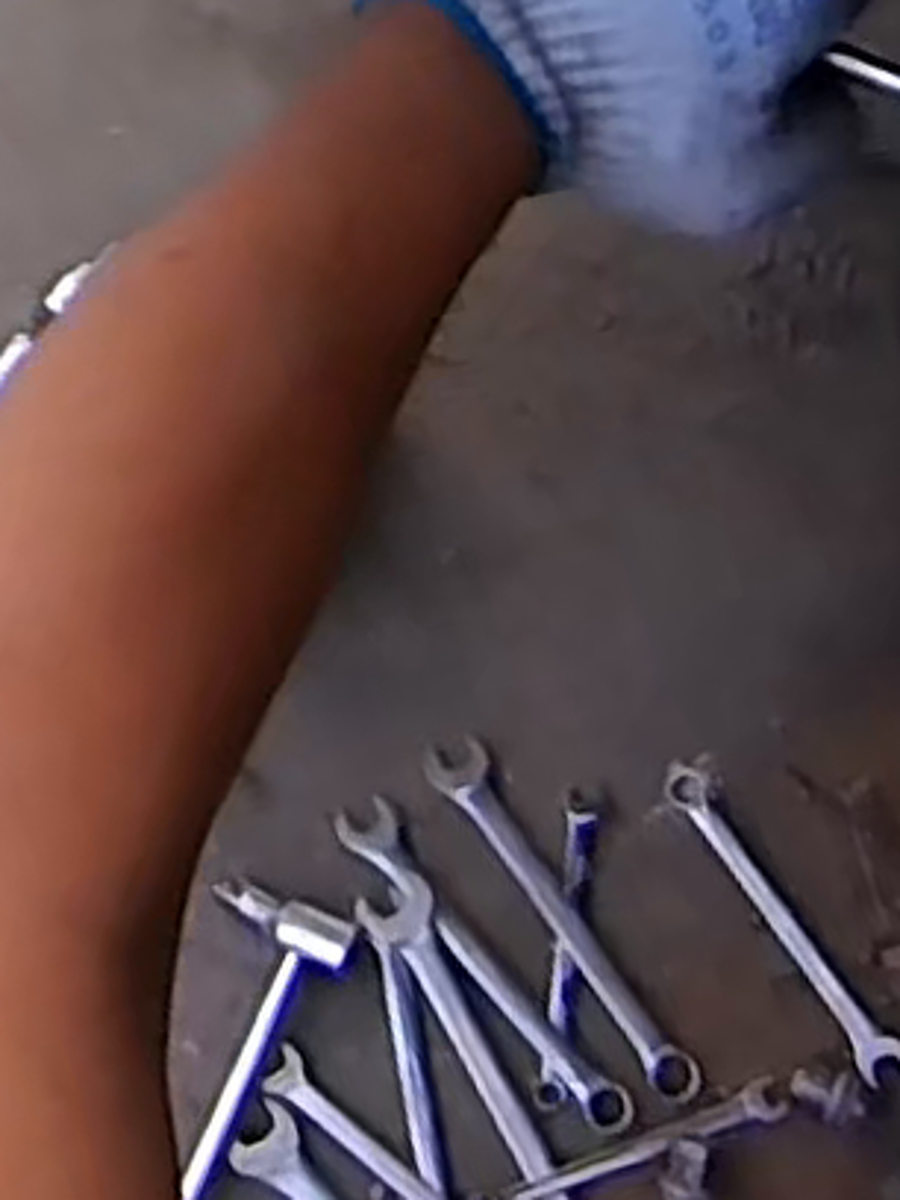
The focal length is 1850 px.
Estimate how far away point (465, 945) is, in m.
0.876
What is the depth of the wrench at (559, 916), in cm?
89.1
